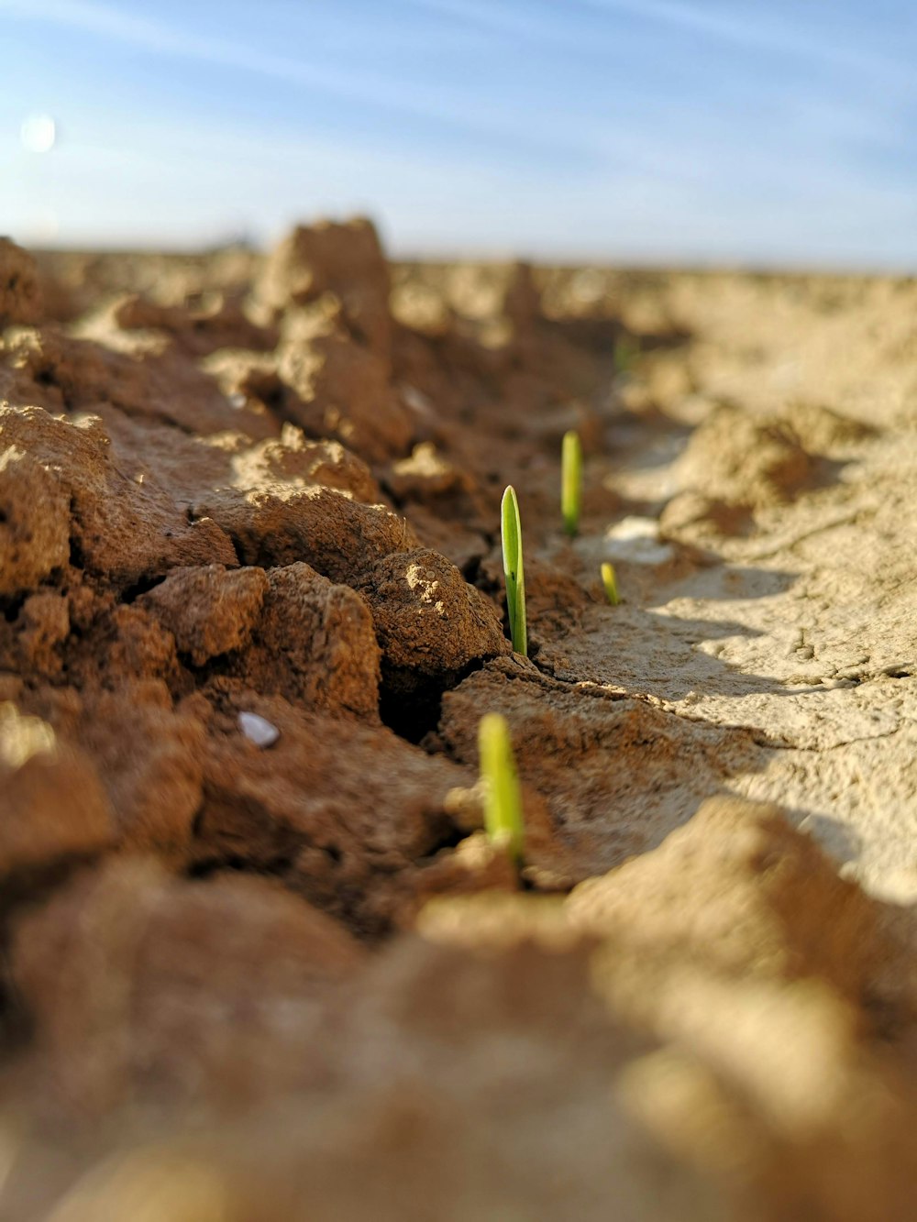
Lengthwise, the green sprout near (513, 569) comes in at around 1.1 inches.
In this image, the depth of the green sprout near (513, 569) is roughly 9.1 inches.
